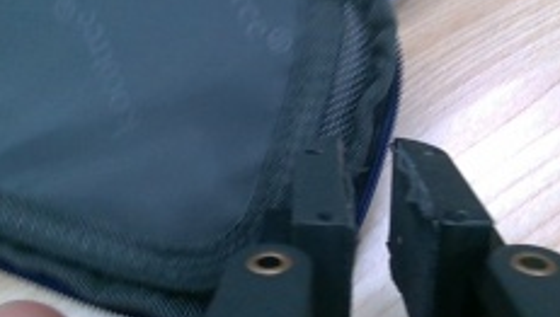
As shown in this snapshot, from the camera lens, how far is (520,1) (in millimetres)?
179

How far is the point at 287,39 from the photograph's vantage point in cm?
13.7

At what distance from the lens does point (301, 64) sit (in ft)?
0.44

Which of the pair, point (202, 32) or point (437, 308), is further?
point (202, 32)

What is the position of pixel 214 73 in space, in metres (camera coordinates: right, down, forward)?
(-0.017, -0.022, 0.138)

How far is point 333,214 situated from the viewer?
79 millimetres

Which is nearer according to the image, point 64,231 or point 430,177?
point 430,177

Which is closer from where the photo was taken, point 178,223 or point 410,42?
point 178,223

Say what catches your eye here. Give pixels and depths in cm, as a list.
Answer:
- open pouch (44, 66): 14.6 cm

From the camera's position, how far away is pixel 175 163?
0.442 feet

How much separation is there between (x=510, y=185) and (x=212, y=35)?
0.307ft

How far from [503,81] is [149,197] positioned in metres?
0.11

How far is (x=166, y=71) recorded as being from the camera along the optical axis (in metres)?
0.14

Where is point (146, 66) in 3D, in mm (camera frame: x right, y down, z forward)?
(-35, -24, 141)

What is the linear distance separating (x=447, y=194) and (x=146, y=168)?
3.15 inches

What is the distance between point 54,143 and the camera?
14.0 centimetres

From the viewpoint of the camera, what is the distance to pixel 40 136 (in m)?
0.14
